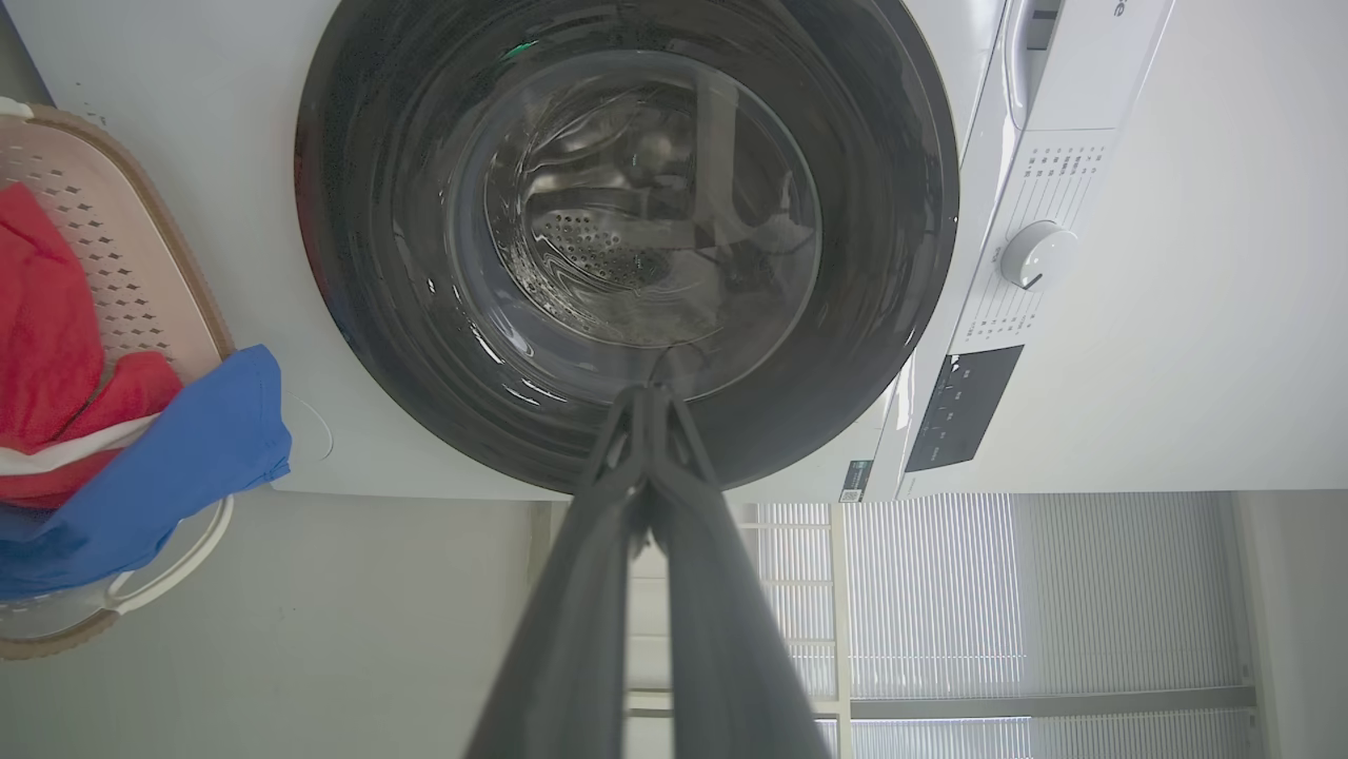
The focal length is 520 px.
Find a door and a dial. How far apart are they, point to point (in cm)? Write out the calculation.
Door: at (895, 244), depth ≈ 38.3 cm
Dial: at (1037, 254), depth ≈ 41.3 cm
Difference in the image plane ≈ 13.3 cm
Depth difference = 41.3 - 38.3 = 3.0 cm
Total distance = sqrt(difference in the image plane^2 + depth difference^2) = sqrt(13.3^2 + 3.0^2) = 13.6 cm
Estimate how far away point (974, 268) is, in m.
0.431
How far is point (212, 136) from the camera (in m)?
0.380
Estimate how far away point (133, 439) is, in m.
0.349
